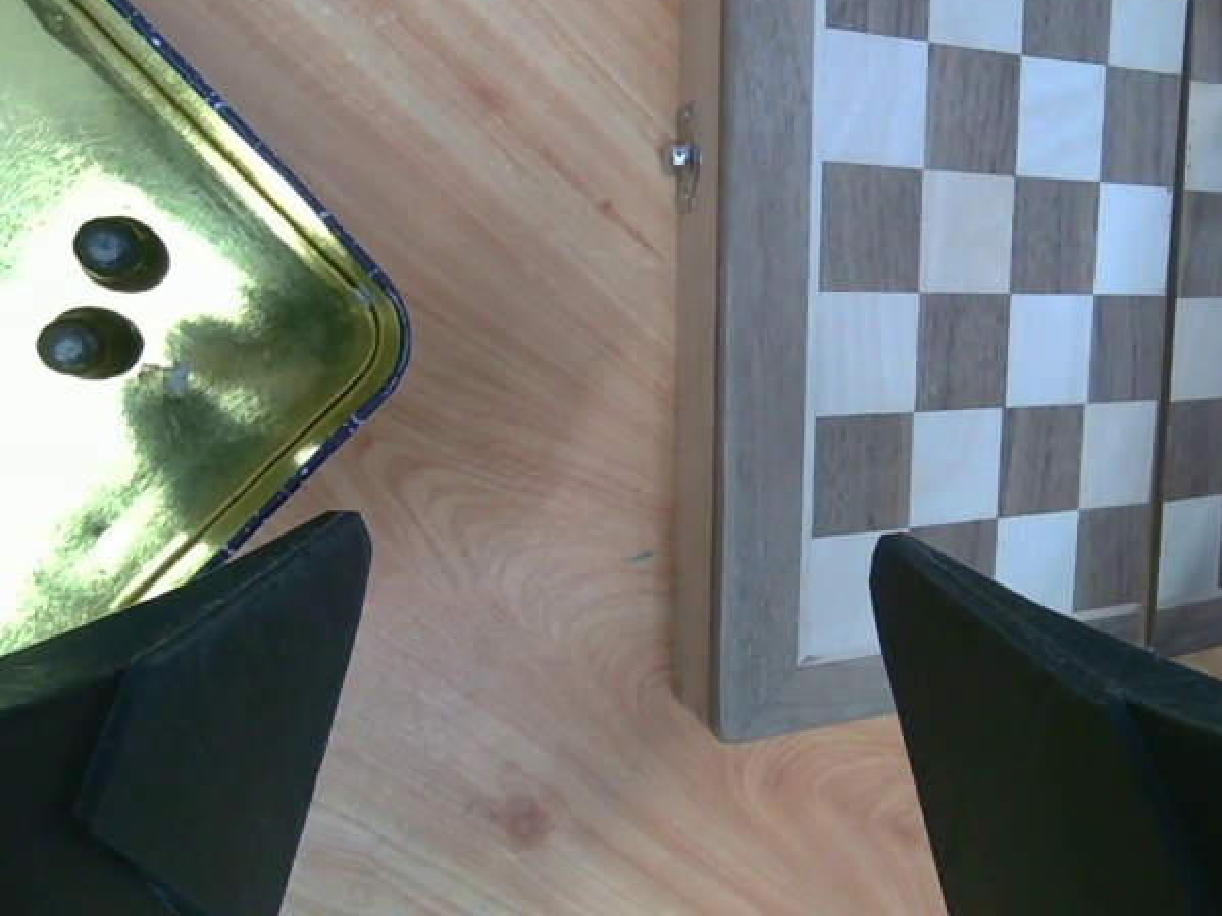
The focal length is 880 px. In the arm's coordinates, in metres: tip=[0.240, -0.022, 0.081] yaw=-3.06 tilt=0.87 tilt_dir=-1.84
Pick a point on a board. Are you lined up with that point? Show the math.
Board: at (961, 345)
Going straight down, the gripper lands at: (505, 489)
Gap right in the image ≈ 0.116 m
Gap up in the image ≈ 0.039 m
Image right, in the arm's axes = (cos(yaw), sin(yaw)) = (cos(-3.06), sin(-3.06)) = (-0.997, -0.082)
Image up, in the arm's axes = (-sin(yaw), cos(yaw)) = (0.082, -0.997)
Move = gap right * image right + gap up * image up = 0.116 * (-0.997, -0.082) + 0.039 * (0.082, -0.997) = (-0.112, -0.048) m
Goal = tip + move = (0.240, -0.022) + (-0.112, -0.048) = (0.128, -0.070) m
Length of the move = sqrt((-0.112)^2 + (-0.048)^2) = 0.122 m
Lined up (within 0.02 m)? 0.122 >= 0.02, so no
